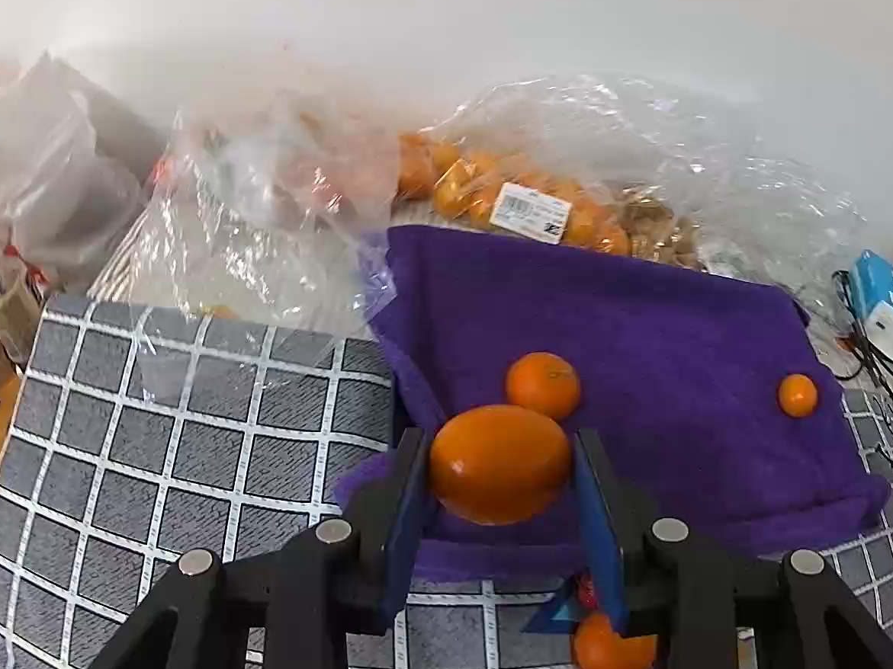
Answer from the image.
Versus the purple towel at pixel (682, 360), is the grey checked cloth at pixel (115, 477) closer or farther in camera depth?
closer

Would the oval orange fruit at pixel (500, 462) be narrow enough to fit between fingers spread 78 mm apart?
yes

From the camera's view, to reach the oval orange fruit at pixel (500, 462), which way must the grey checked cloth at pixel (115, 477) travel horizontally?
right

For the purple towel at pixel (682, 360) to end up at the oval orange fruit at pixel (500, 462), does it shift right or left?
left

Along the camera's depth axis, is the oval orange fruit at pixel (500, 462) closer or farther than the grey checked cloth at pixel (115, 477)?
closer

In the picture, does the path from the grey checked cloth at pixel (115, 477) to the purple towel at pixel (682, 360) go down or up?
up

